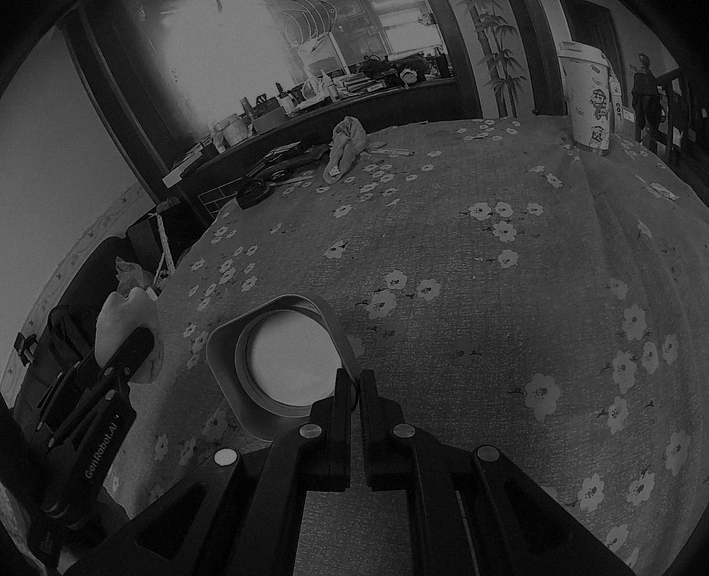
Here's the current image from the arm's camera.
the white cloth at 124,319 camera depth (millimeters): 134
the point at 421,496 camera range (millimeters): 50
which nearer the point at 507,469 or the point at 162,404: point at 507,469
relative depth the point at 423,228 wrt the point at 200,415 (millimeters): 52
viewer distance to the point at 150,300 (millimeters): 161
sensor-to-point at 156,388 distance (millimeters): 234
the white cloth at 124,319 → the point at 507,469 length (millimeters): 211
